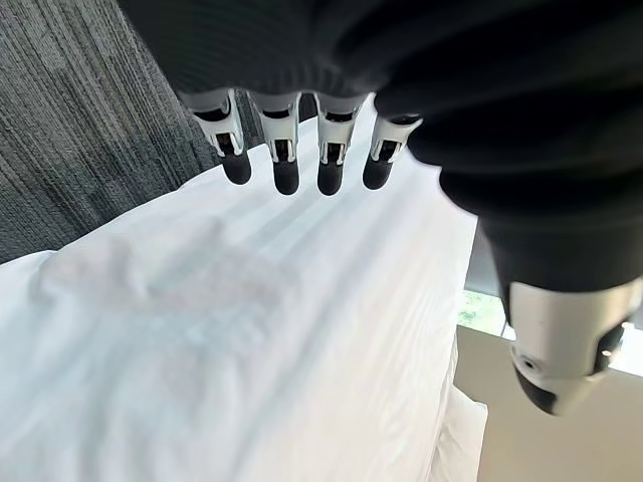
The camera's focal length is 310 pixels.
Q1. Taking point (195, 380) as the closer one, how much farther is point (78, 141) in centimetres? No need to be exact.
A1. around 34 cm

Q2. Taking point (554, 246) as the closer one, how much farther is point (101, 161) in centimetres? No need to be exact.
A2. around 47 cm

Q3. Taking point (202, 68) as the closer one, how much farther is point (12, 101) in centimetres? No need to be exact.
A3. around 36 cm

